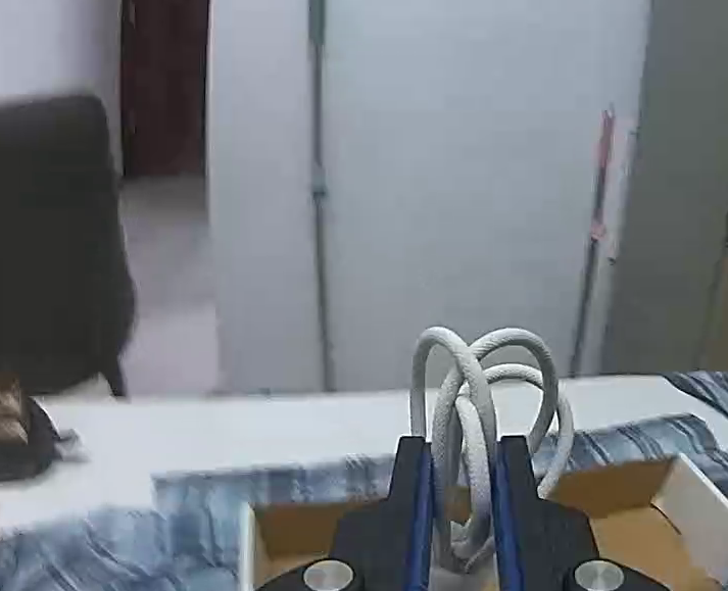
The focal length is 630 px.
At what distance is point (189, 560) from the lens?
29.0 centimetres

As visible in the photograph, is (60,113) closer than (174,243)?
Yes

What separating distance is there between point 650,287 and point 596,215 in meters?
0.280

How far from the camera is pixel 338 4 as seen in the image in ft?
3.951

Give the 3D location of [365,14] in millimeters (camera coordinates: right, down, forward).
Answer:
(-12, -581, 1215)

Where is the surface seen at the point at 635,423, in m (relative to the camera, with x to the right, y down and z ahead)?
(0.198, 0.095, 0.425)

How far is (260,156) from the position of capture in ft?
4.356

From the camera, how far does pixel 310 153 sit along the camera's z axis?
52.18 inches

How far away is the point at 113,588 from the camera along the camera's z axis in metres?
0.259

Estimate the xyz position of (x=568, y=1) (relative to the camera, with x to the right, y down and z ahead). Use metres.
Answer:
(0.421, -0.638, 1.194)

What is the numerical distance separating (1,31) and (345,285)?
6.774ft

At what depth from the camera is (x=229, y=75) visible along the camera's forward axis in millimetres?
1257

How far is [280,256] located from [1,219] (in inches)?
26.53

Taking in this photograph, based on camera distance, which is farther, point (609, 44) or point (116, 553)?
point (609, 44)

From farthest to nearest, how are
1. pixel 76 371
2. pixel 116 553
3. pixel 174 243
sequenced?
pixel 174 243 → pixel 76 371 → pixel 116 553

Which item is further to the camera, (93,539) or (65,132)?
(65,132)

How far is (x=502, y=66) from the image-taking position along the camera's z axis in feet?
4.123

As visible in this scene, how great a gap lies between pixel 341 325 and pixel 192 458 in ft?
3.603

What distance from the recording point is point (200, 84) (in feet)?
11.994

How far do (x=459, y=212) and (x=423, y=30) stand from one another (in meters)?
0.413

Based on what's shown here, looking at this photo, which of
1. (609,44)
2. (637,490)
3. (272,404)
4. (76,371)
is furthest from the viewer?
(609,44)

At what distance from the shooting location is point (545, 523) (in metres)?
0.090

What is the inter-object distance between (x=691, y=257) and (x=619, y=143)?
0.386m
